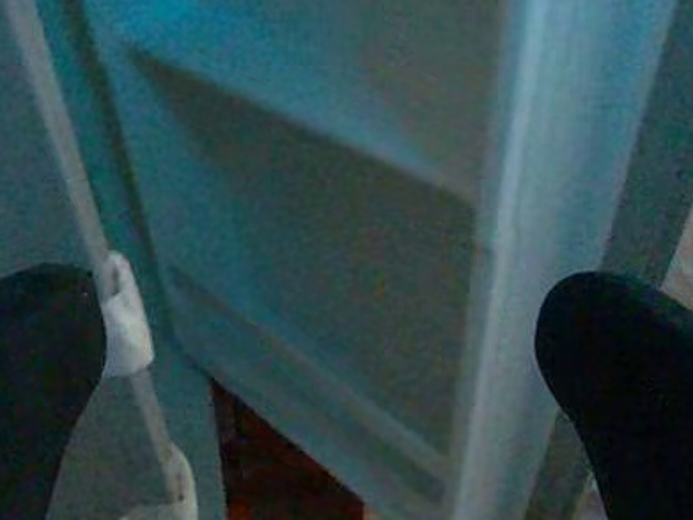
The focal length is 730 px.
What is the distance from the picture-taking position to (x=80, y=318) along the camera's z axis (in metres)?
0.09

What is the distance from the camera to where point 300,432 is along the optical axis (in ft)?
2.07

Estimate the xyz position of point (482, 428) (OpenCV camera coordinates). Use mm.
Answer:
(84, 106, 461)

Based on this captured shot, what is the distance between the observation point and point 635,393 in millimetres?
88

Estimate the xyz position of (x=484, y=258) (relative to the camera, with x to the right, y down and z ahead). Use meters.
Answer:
(0.069, -0.001, 0.374)

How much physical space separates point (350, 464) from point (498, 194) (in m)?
0.32

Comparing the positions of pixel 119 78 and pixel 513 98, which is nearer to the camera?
pixel 513 98

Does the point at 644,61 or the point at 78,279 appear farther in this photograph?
the point at 644,61

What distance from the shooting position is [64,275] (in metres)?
0.09

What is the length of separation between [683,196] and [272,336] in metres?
0.34

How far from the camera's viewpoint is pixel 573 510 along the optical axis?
1.825 feet

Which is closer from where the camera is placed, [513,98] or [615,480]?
[615,480]

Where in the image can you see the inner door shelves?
[307,194]

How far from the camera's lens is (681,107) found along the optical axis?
13.96 inches

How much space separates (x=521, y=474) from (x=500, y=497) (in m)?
0.02

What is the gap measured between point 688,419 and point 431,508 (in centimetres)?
47.9

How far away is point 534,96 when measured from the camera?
1.057ft

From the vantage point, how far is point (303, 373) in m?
0.59
